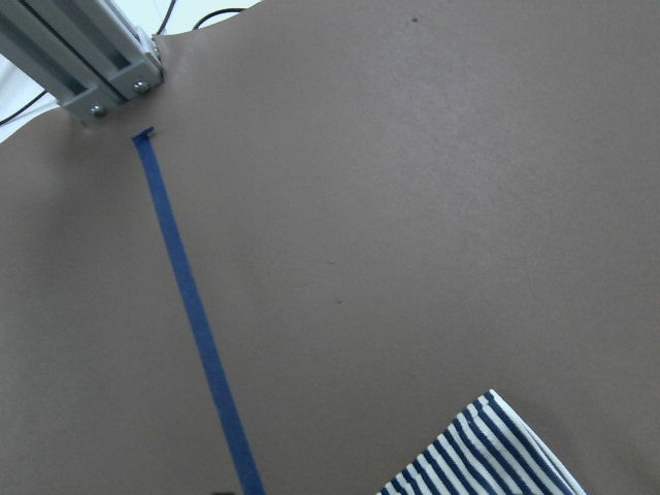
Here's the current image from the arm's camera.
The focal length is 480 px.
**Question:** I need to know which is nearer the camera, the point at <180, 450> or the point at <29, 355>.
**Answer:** The point at <180, 450> is closer to the camera.

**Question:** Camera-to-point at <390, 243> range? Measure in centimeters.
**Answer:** Roughly 24.4cm from the viewpoint.

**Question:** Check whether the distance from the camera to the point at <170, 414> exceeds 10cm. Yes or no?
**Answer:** Yes

